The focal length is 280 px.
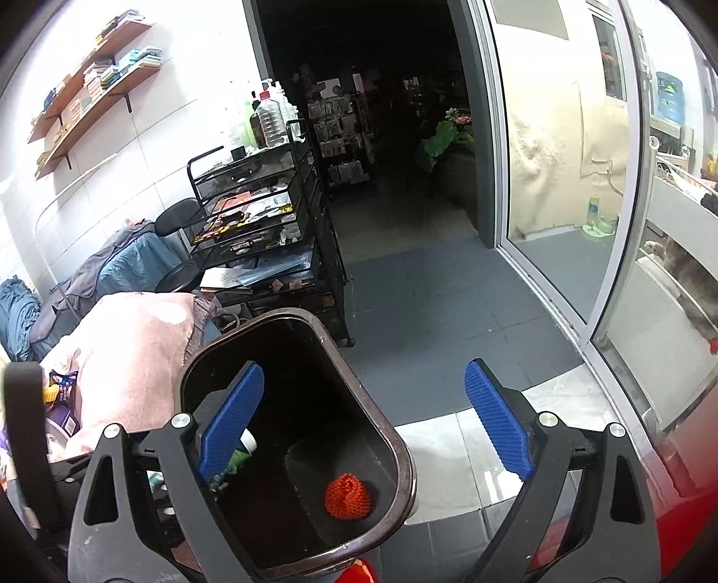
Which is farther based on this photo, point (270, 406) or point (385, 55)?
point (385, 55)

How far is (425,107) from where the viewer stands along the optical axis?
2.37m

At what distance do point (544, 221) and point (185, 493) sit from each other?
5.800 ft

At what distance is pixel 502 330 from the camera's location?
1026 mm

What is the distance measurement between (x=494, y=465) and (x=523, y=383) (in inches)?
12.81

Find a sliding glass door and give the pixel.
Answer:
[560,180]

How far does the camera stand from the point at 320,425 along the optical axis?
18.63 inches

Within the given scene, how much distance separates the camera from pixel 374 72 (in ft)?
7.48

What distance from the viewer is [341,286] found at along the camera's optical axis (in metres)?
1.28

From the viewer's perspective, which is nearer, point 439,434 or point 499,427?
point 499,427

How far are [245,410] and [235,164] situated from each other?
791 mm

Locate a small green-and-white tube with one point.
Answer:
(240, 453)

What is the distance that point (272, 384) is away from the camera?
0.39 m

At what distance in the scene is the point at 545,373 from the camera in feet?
2.66

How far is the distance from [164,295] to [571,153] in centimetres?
189.5

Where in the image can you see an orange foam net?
(349, 497)

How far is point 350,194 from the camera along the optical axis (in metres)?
2.89

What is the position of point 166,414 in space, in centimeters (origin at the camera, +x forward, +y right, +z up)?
(23.4, -22.9, -14.4)

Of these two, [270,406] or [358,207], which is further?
[358,207]

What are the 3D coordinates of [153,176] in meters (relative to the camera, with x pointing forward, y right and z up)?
(1.037, -1.099, 0.587)
